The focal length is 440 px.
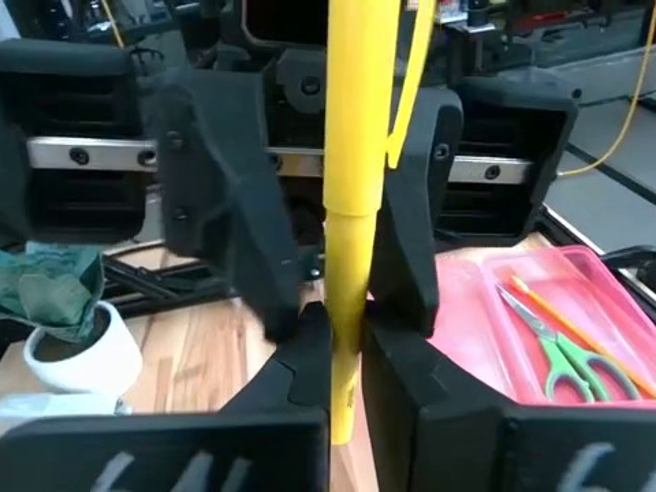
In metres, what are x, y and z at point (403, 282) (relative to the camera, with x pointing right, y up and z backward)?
(0.019, -0.009, -0.113)

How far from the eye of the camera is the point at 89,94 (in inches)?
5.57

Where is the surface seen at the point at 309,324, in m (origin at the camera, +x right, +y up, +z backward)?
(-0.004, -0.016, -0.093)

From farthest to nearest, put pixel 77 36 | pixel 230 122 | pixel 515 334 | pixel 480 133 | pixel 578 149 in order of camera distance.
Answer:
pixel 77 36 → pixel 578 149 → pixel 515 334 → pixel 480 133 → pixel 230 122

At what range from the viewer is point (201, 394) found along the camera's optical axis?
1.523 ft

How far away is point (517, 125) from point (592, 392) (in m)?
0.359

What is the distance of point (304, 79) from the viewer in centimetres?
14.2

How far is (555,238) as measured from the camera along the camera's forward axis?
1.948 feet

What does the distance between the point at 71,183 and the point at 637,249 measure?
56.3 centimetres

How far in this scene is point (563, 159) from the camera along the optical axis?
2563mm

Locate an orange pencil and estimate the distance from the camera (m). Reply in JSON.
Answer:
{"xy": [544, 308], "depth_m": 0.496}

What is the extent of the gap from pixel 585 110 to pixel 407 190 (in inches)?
141.50

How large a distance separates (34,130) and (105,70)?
0.035 m

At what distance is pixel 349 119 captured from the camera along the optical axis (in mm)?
81

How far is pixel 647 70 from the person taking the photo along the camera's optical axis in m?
3.324

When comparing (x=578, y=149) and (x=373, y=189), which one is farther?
(x=578, y=149)

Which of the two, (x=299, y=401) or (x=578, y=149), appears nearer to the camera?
(x=299, y=401)

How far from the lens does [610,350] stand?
0.442 m
